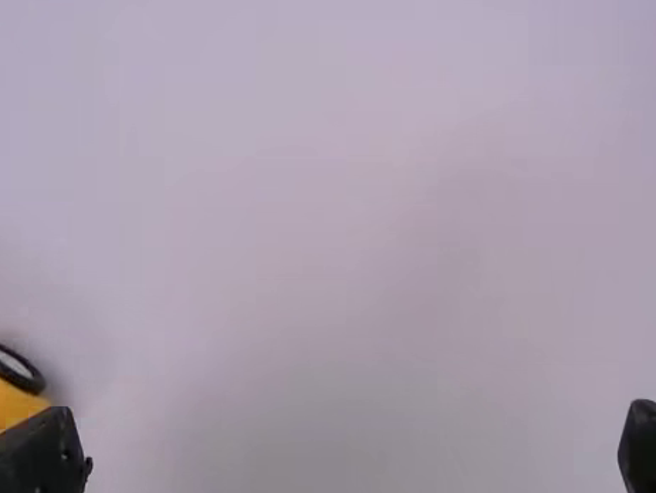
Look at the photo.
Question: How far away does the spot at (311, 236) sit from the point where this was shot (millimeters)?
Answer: 227 millimeters

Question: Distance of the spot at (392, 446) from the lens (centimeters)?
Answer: 21.2 centimeters

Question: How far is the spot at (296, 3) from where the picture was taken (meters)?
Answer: 0.253 meters

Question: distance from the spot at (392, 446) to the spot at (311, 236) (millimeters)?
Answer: 87 millimeters

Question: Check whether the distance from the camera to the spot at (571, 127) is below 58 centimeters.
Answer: yes

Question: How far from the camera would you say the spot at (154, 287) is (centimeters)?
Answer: 21.5 centimeters

